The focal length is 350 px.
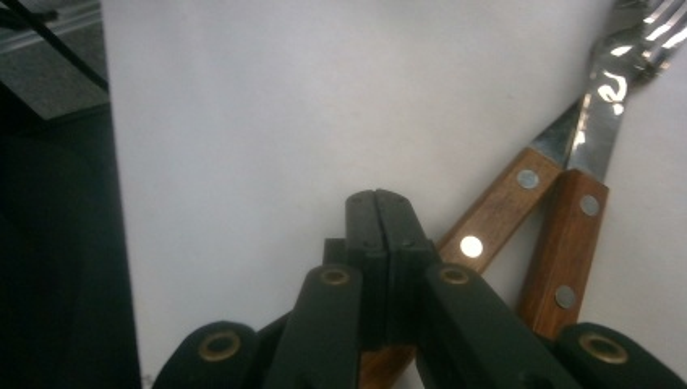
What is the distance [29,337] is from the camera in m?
0.12

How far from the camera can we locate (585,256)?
8.8 cm

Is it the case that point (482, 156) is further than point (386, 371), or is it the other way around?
point (482, 156)

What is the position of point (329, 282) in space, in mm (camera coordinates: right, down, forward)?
(-2, 16, 66)

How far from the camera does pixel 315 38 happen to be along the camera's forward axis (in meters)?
0.14

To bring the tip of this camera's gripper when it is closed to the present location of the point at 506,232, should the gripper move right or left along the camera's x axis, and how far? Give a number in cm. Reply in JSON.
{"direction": "right", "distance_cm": 3.6}

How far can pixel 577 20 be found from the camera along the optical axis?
5.43 inches

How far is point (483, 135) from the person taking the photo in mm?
123

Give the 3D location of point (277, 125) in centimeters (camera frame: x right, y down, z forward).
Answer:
(-2.4, -2.5, 12.9)

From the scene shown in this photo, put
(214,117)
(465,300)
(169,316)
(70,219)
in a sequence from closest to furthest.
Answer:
(465,300) < (169,316) < (214,117) < (70,219)

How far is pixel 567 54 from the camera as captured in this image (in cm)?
13.3

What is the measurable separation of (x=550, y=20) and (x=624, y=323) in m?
0.11

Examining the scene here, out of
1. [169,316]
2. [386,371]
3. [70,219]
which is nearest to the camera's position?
[386,371]

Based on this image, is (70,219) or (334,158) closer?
(334,158)

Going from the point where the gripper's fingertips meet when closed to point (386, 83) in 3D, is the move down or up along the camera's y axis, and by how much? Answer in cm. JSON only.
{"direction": "up", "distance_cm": 4.8}

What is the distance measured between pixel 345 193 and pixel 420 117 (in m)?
0.04

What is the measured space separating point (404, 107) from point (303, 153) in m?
0.04

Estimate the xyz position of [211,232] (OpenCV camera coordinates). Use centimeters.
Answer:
(-4.3, 1.3, 11.6)

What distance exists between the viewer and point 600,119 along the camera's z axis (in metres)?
0.12

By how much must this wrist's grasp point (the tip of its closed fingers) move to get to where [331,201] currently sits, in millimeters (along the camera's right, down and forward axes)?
(-13, -4, 5)

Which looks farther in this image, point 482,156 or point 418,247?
point 482,156

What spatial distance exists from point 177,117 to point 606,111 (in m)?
0.15

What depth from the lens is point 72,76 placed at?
0.97 meters

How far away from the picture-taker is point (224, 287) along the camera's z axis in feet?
0.36

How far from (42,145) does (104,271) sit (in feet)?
0.41

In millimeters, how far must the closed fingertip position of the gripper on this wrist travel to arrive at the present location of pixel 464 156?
39

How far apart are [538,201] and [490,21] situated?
7.8cm
